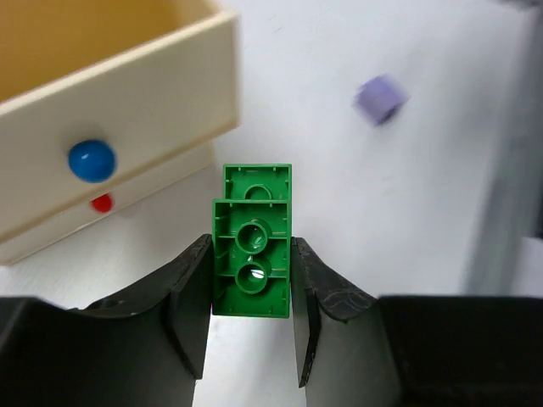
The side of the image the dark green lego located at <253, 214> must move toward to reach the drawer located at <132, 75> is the left.
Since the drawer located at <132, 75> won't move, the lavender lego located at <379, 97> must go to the left in the image to meet it.
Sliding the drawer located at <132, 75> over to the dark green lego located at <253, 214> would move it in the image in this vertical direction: down.
